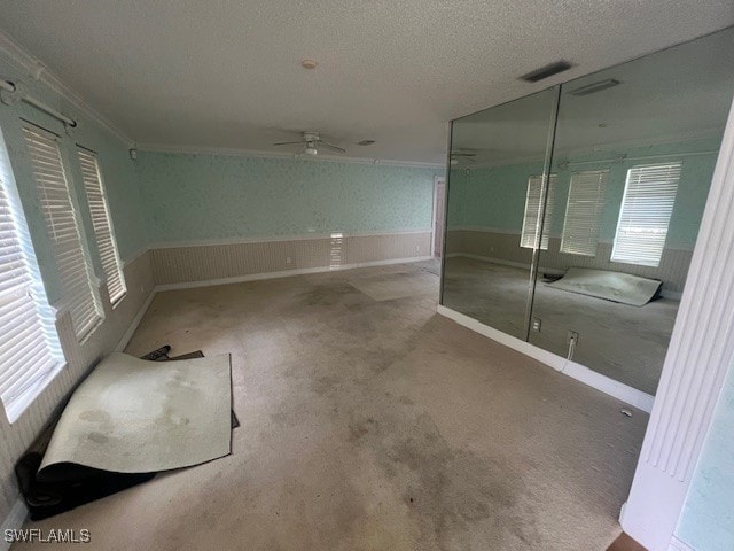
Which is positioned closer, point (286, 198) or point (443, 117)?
point (443, 117)

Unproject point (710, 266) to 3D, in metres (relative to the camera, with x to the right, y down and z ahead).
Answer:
(1.20, -0.03, 1.01)

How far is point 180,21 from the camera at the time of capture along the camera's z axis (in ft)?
4.74

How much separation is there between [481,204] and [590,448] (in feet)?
10.1

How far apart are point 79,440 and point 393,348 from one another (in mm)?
2314

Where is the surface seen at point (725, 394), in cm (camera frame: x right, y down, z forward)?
(126, 42, 102)

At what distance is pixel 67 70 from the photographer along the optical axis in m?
1.93

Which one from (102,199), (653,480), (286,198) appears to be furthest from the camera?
(286,198)

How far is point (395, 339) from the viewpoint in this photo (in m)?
3.18

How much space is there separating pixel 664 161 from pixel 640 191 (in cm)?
36

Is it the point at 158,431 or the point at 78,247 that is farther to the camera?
the point at 78,247

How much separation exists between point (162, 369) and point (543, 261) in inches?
147

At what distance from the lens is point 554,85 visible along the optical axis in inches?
93.0

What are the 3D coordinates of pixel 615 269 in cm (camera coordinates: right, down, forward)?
(319, -8, 371)

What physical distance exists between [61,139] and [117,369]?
1.78 meters

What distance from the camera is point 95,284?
245 centimetres

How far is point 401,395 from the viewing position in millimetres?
2266

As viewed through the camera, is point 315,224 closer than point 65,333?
No

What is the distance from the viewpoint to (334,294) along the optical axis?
4.73 metres

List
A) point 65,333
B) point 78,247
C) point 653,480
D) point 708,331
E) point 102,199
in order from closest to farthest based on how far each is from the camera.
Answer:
point 708,331 → point 653,480 → point 65,333 → point 78,247 → point 102,199

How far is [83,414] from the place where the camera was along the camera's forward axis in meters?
1.67

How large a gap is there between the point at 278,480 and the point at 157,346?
228 centimetres

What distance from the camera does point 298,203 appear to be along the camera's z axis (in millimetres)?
5633
